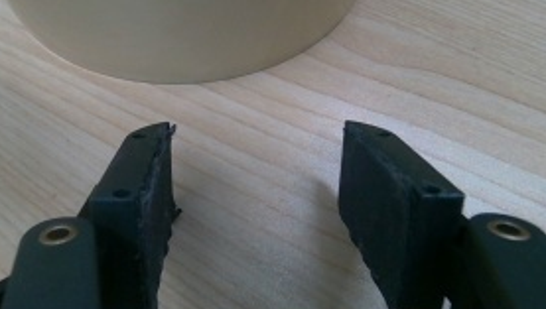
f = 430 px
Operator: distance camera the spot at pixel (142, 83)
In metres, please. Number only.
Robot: 0.13
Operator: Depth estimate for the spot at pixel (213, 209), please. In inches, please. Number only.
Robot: 4
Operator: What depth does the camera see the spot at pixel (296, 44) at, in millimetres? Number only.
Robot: 130
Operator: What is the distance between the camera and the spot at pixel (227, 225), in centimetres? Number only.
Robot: 11
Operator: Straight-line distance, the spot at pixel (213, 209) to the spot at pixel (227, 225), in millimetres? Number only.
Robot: 5
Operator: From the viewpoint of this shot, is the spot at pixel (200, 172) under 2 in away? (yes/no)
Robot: no
